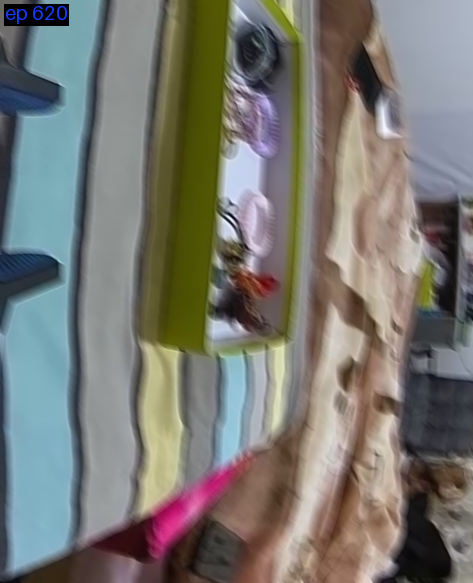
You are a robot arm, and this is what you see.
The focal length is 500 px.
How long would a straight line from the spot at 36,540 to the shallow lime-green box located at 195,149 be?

approximately 24.7 cm

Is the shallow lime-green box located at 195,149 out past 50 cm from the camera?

no

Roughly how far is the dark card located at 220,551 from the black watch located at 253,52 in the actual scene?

approximately 59.4 cm

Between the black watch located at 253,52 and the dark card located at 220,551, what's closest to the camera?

the black watch

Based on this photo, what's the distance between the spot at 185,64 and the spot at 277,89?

approximately 14.7 cm

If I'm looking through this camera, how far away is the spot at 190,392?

approximately 34.4 cm

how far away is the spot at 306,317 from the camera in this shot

approximately 54.8 cm

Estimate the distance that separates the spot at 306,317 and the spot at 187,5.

approximately 34.9 cm

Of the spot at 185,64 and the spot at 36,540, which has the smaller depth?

the spot at 36,540

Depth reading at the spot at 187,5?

approximately 30.3 cm

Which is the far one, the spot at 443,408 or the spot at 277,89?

the spot at 443,408

